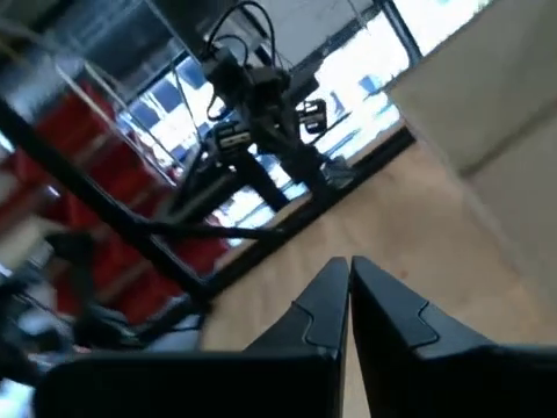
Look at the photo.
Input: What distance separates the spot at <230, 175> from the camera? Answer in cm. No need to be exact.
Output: 119
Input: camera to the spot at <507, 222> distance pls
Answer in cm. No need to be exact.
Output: 26
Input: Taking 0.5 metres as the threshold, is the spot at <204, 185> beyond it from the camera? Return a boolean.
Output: True
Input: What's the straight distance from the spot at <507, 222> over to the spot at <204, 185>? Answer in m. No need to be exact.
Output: 1.06
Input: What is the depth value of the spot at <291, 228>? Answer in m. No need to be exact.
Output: 0.83
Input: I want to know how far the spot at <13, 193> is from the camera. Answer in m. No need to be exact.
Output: 2.67
